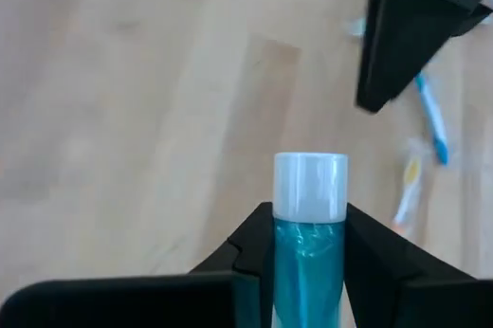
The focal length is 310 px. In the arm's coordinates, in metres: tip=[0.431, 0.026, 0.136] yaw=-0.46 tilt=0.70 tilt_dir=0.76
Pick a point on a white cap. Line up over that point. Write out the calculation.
White cap: at (310, 184)
Spot straight below the gripper: (307, 213)
Gap right in the picture ~ -0.008 m
Gap up in the picture ~ 0.005 m
Picture right, in the arm's axes = (cos(yaw), sin(yaw)) = (cos(-0.46), sin(-0.46)) = (0.896, -0.444)
Picture up, in the arm's axes = (-sin(yaw), cos(yaw)) = (0.444, 0.896)
Move = gap right * picture right + gap up * picture up = -0.008 * (0.896, -0.444) + 0.005 * (0.444, 0.896) = (-0.005, 0.008) m
Target = tip + move = (0.431, 0.026) + (-0.005, 0.008) = (0.426, 0.034) m
Distance to move = sqrt((-0.005)**2 + 0.008**2) = 0.009 m
Lined up before the move (within 0.02 m)? 0.009 < 0.02, so yes
